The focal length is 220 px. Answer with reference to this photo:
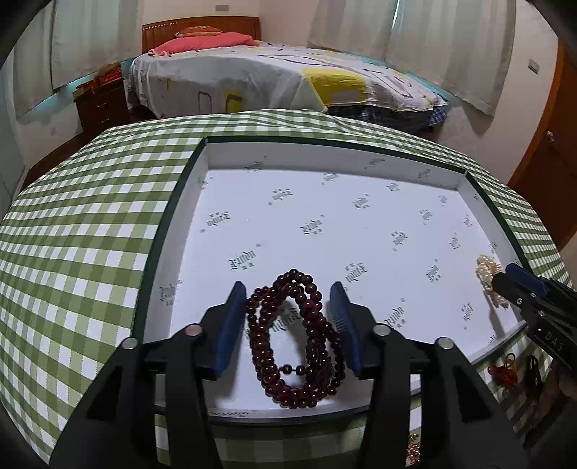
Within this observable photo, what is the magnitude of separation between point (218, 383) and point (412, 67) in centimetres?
184.1

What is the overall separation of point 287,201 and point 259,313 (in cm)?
9.9

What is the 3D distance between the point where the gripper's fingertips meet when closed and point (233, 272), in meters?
0.037

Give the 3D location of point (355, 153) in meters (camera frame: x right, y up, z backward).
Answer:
(0.069, 0.082, -0.210)

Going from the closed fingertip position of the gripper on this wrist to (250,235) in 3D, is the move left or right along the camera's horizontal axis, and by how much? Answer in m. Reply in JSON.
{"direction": "left", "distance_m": 0.027}

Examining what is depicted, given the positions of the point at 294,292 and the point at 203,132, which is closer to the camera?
the point at 294,292

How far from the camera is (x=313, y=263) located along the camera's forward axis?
14.9cm

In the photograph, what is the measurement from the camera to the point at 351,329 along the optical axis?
0.080 metres

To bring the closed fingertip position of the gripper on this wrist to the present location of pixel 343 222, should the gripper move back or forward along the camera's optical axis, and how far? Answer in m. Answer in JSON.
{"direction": "forward", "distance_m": 0.047}

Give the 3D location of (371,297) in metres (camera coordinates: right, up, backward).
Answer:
(0.055, -0.043, -0.136)

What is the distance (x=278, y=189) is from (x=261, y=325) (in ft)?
0.395

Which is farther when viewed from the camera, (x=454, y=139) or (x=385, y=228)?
(x=454, y=139)

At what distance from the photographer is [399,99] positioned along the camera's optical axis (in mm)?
633

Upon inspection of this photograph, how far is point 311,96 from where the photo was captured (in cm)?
37.3

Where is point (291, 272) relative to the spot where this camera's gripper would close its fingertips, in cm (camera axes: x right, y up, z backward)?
(0.2, 1.2, 0.3)

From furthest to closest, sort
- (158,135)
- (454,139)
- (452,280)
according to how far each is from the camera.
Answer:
(454,139) → (158,135) → (452,280)

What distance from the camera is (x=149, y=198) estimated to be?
17.5 centimetres

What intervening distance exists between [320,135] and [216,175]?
0.146m

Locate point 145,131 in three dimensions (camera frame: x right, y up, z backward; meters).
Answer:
(-0.215, 0.153, -0.258)

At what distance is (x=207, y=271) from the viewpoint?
0.136m

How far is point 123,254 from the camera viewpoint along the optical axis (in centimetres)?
13.5

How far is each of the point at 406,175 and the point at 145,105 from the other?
5.706 ft

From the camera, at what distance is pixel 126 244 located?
14.1 centimetres

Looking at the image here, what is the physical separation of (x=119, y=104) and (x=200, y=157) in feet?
6.278

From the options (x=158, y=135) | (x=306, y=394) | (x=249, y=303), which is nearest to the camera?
(x=306, y=394)

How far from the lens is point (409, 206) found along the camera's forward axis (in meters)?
0.203

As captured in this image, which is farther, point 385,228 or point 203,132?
point 203,132
